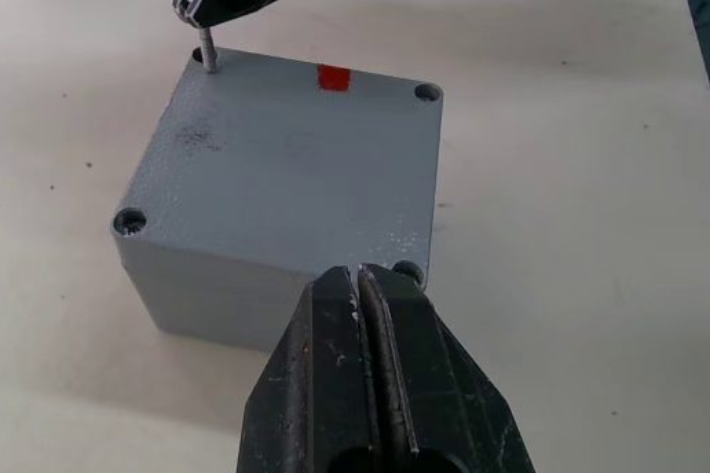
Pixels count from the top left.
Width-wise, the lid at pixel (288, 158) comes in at 7.4 cm.
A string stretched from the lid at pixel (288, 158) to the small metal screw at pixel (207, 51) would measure 4.3 cm.
